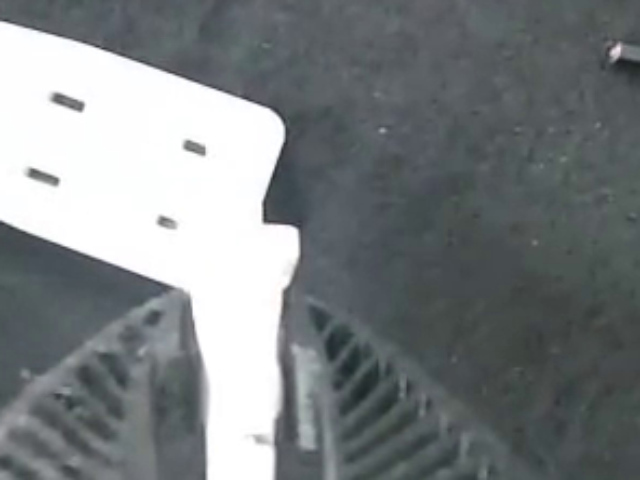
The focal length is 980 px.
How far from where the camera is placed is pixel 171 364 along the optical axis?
0.379ft

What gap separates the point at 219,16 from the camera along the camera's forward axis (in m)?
0.163

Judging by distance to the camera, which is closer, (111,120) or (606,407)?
(111,120)

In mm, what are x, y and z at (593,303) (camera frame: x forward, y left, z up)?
(166, -46, -11)

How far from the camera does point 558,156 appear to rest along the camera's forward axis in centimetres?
16.5

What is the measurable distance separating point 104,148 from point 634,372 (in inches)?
3.70

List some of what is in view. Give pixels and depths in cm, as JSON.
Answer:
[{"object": "outlet block", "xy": [100, 148], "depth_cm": 14.3}]

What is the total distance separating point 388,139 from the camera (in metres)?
0.164

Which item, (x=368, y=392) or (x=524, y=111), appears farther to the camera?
(x=524, y=111)

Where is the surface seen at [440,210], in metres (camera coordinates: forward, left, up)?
(0.165, -0.020, 0.005)

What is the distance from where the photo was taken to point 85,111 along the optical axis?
0.143 metres

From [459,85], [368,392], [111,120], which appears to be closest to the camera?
[368,392]

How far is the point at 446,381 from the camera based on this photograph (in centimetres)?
16.6

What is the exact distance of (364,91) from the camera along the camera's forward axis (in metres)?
0.164

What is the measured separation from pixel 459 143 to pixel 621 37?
0.032m

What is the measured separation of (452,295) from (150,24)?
2.68 inches

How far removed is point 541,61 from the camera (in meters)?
0.164

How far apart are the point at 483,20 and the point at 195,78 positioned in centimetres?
4.9
